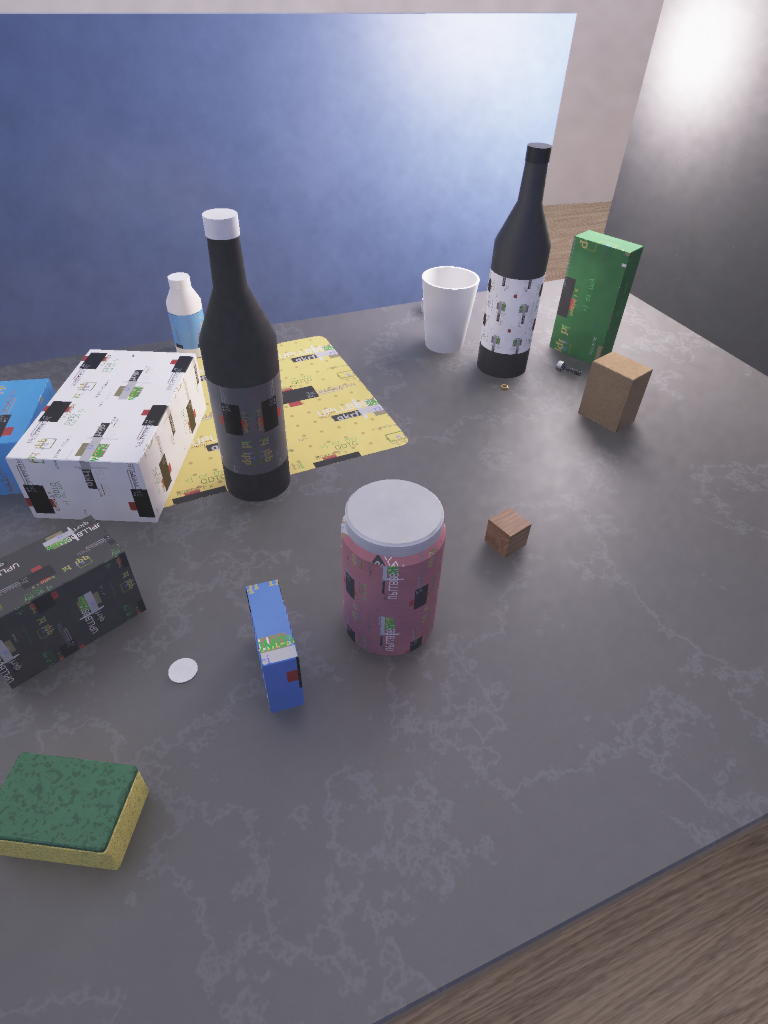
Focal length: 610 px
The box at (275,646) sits 48.1 centimetres from the camera.
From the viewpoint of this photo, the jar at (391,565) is 47.3 centimetres away.
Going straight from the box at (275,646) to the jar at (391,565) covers 11.1 centimetres.
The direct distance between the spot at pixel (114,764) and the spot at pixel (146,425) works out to 36.4 centimetres.
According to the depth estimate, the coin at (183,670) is 54.2 centimetres from the camera.
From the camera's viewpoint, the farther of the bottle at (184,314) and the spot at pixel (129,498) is the bottle at (184,314).
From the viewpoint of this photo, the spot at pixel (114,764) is 44.0 centimetres away.
